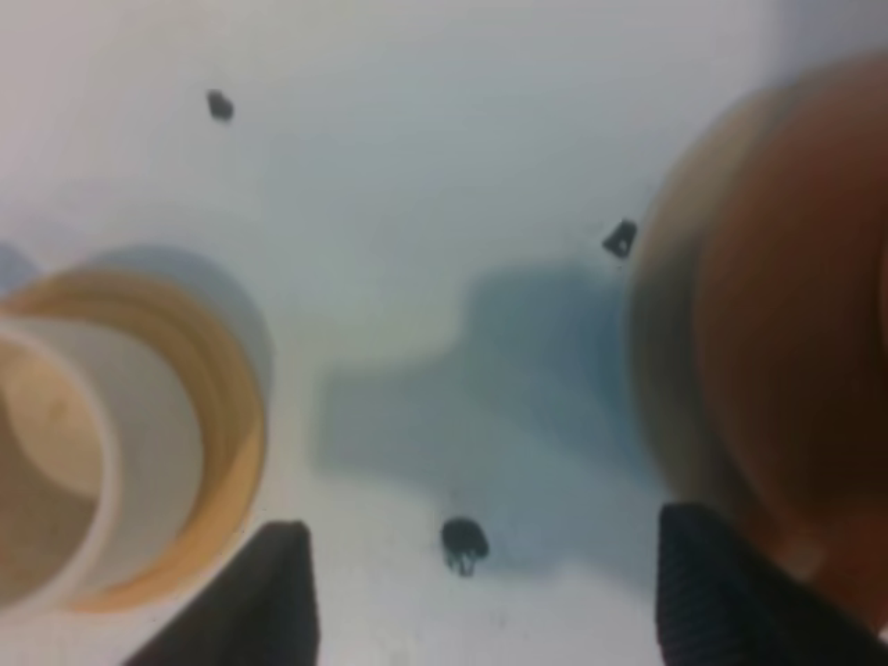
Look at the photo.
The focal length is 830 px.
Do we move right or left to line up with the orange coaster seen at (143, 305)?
left
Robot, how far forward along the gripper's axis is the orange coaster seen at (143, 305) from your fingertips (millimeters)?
roughly 66 millimeters
